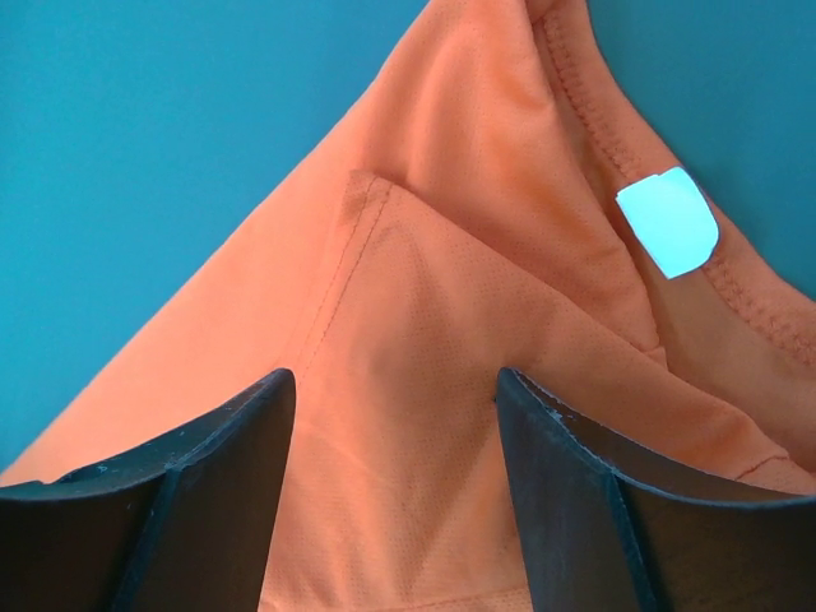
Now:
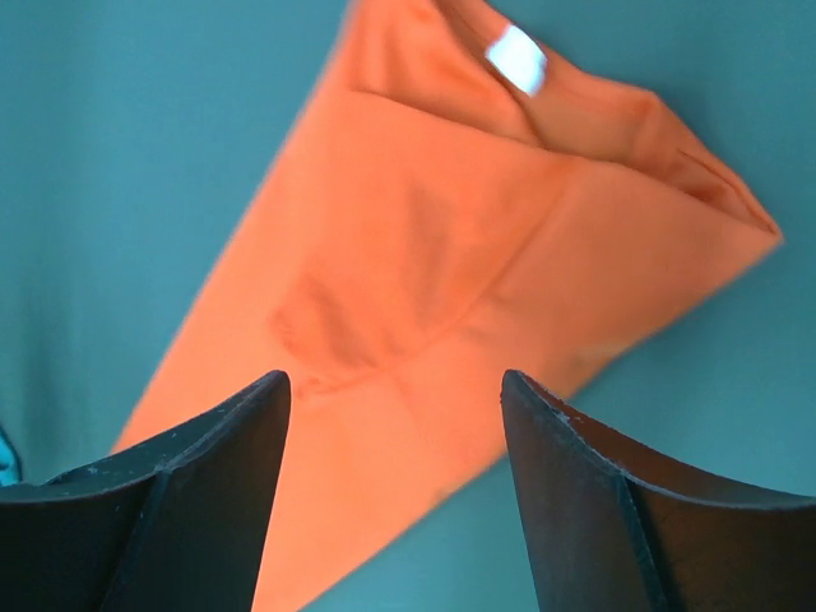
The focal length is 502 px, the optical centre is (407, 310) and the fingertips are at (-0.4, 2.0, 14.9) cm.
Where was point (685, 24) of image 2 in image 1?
out of view
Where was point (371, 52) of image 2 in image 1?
[419, 125]
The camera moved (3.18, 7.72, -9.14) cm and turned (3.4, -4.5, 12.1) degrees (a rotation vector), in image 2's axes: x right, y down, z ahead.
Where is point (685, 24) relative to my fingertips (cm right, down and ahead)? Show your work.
Same point in image 1: out of view, so can't triangulate
Estimated depth ≈ 18.4 cm
Right of the camera ≈ 10.3 cm
Down from the camera ≈ -10.6 cm
Offset = (right, down, depth) - fingertips = (10.3, -10.6, 18.4) - (-0.4, 2.0, 14.9) = (10.7, -12.6, 3.5) cm
Would the fingertips close on that exact spot? no
